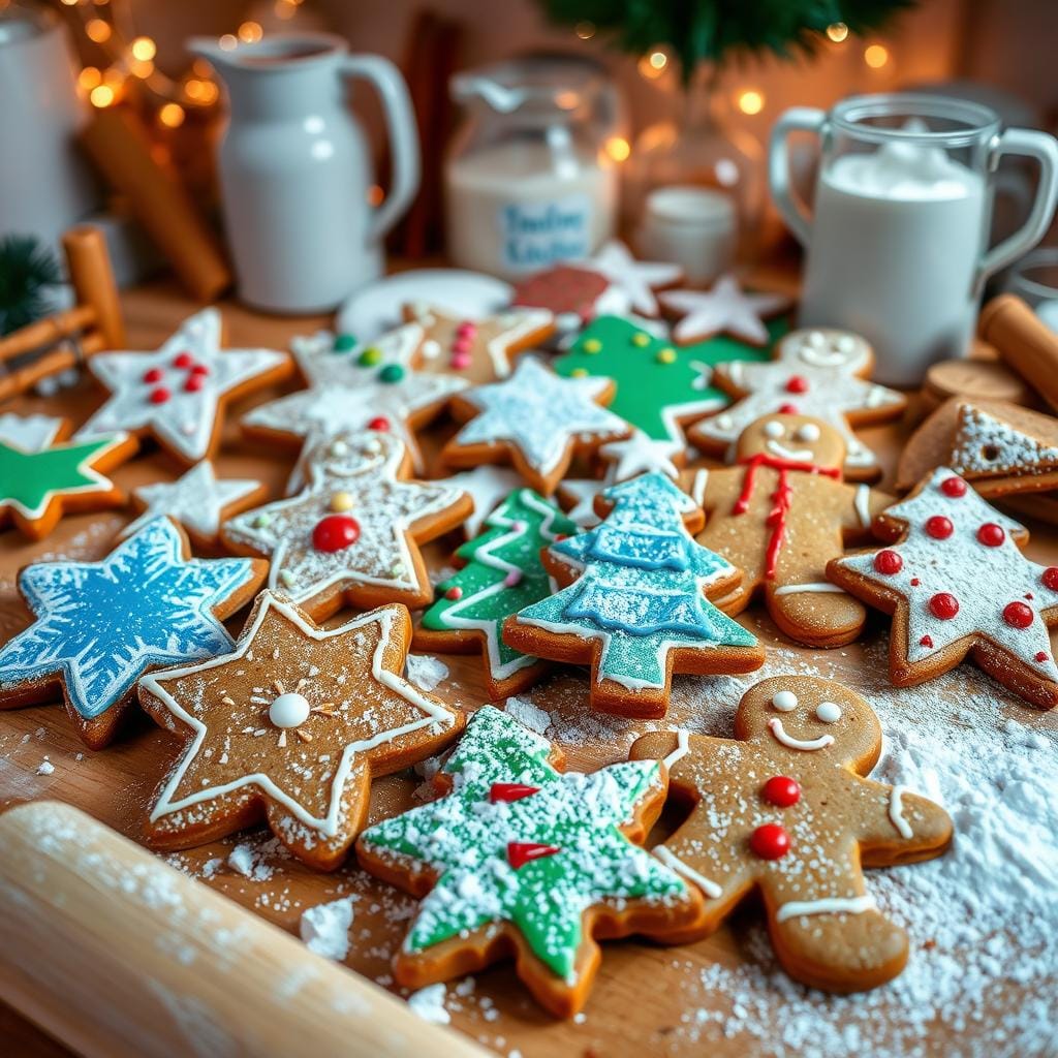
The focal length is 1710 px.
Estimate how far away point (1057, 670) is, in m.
0.571
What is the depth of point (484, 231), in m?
0.784
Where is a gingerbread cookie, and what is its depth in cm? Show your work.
Pixel: (528, 865)
Edge pixels: (360, 858), (693, 887)
Apparent size = sqrt((693 - 360)^2 + (887 - 858)^2) = 334 px
True size ≈ 10.1 cm
Distance = focal length * true size / apparent size = 1710 * 10.1 / 334 = 51.7 cm
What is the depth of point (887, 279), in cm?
69.6
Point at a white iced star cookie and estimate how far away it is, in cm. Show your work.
Pixel: (180, 387)
Edge pixels: (81, 428), (283, 353)
Apparent size = sqrt((283 - 81)^2 + (428 - 353)^2) = 215 px
True size ≈ 8.9 cm
Distance = focal length * true size / apparent size = 1710 * 8.9 / 215 = 70.8 cm
